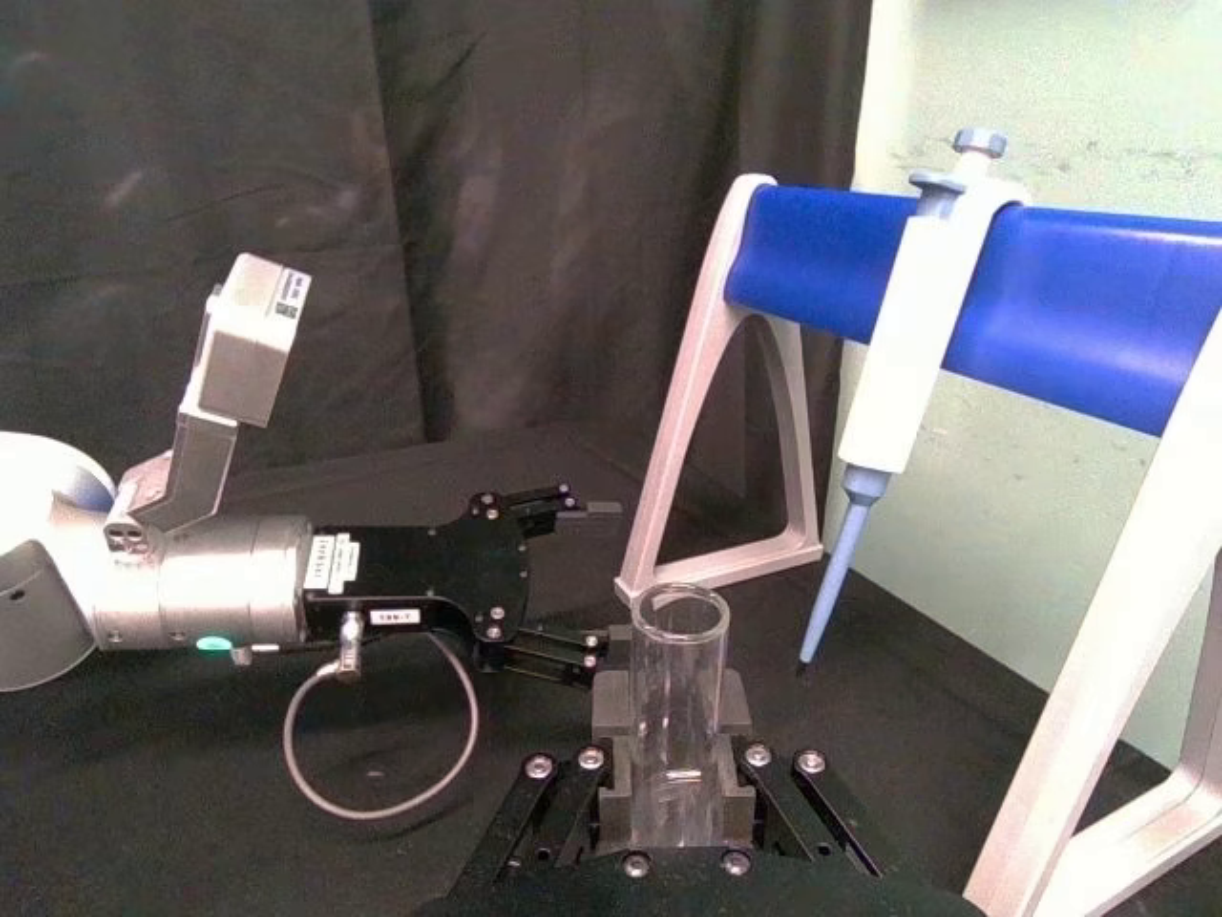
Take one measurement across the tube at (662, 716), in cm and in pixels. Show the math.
Physical span ≈ 1.7 cm
Edge pixels: (632, 715), (718, 718)
Apparent span = √((718 − 632)² + (718 − 715)²) = 86 px
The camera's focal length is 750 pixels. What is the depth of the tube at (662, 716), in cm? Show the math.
Distance from the camera = focal length × physical span / apparent span = 750 × 1.7 / 86 = 14.8 cm
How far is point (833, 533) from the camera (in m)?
0.971
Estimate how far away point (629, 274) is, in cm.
77.9
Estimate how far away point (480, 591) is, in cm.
33.1
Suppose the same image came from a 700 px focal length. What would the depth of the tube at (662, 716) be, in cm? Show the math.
Distance from the camera = focal length × physical span / apparent span = 700 × 1.7 / 86 = 13.8 cm
